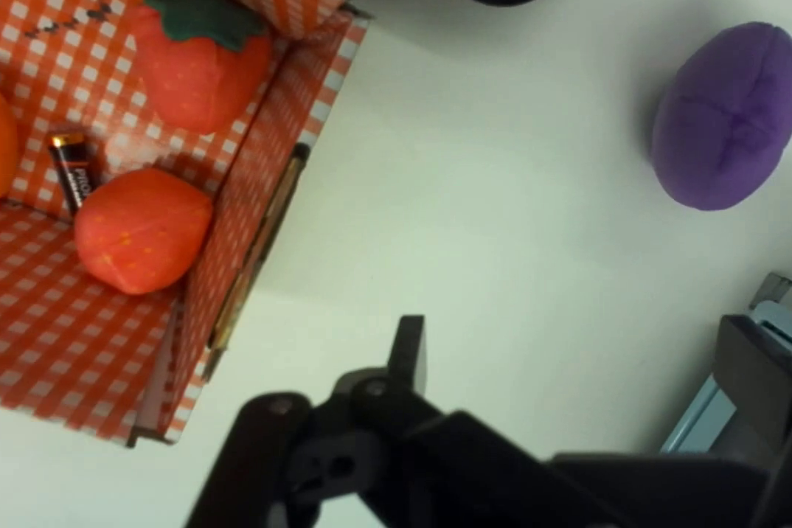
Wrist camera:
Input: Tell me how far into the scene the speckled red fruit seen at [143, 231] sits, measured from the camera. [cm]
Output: Roughly 22.0 cm
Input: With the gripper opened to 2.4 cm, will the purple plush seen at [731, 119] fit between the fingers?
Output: No
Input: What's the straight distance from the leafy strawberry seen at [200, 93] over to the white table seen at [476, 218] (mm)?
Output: Roughly 142 mm
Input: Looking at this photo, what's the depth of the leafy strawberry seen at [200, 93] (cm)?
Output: Roughly 20.4 cm
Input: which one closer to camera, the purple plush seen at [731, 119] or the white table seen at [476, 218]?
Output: The purple plush
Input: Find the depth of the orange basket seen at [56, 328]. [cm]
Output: Roughly 21.7 cm
